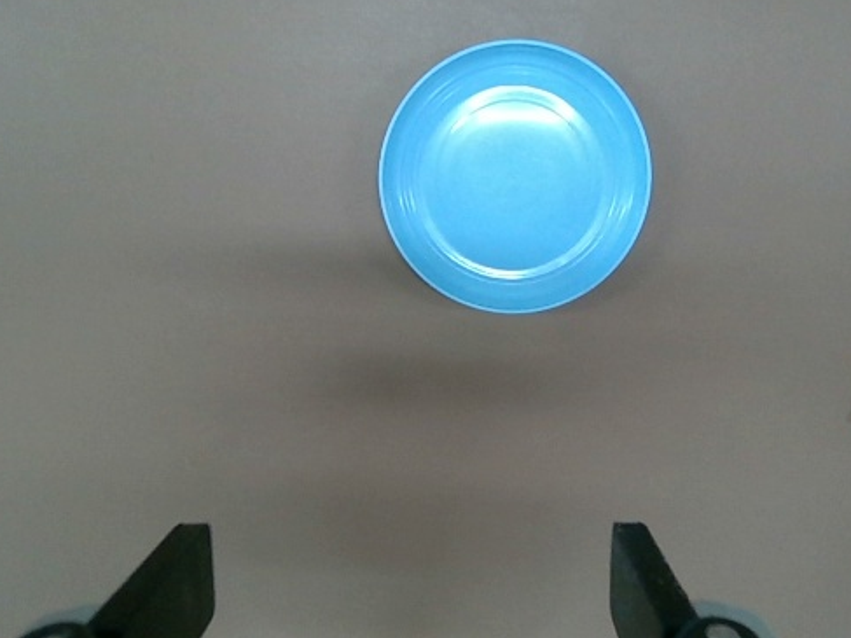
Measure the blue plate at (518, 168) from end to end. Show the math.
Actual size ≈ 19.7 cm
Opposite edges: (515, 41), (515, 312)
Apparent size = 312 - 41 = 271 px
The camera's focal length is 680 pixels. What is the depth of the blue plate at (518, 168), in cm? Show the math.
Depth = focal length * actual size / apparent size = 680 * 19.7 / 271 = 49.4 cm
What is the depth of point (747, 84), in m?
0.50
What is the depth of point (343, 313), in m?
0.54
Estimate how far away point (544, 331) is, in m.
0.54
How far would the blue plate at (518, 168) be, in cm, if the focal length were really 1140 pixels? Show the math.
Depth = focal length * actual size / apparent size = 1140 * 19.7 / 271 = 82.9 cm
